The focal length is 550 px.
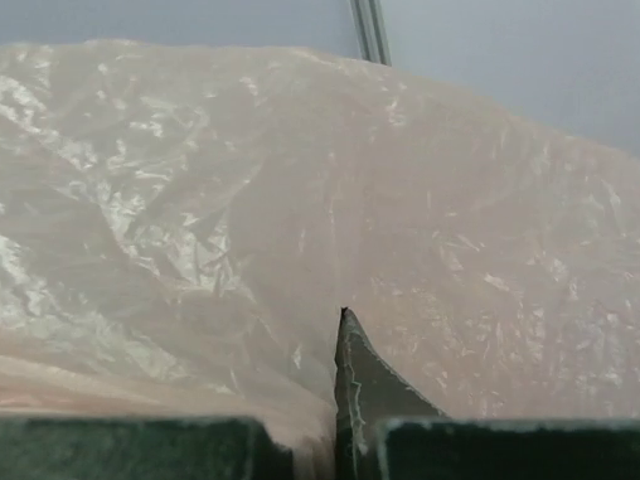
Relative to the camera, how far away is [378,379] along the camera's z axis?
92 millimetres

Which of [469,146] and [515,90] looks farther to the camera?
[515,90]

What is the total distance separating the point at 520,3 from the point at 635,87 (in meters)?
0.163

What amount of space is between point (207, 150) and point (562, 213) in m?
0.103

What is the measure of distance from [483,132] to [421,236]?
4.2cm

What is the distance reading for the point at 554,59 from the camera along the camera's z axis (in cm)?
62.8

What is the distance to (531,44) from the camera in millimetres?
642

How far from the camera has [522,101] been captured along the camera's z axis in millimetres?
690

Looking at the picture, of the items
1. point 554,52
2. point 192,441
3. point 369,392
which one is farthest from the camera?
point 554,52

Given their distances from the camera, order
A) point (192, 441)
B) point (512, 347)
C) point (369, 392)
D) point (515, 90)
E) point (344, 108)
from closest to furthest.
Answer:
point (192, 441) < point (369, 392) < point (512, 347) < point (344, 108) < point (515, 90)

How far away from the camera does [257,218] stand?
0.448 ft

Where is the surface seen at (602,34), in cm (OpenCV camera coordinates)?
(30.1, -21.8, 57.2)

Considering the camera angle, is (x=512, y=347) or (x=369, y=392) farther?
(x=512, y=347)

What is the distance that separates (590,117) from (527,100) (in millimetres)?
85

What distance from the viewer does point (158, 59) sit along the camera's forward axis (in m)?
0.159

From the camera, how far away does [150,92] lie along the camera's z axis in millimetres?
153

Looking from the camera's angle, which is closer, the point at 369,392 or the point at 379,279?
the point at 369,392

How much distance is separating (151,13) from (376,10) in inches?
12.90

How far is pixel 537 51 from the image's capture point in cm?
64.0

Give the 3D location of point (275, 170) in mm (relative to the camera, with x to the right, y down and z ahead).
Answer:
(-12, -18, 146)

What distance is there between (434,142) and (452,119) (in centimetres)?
1.1

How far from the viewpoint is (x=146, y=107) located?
0.150 meters

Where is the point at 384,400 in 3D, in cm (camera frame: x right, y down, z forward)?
(1.0, 2.5, 8.3)
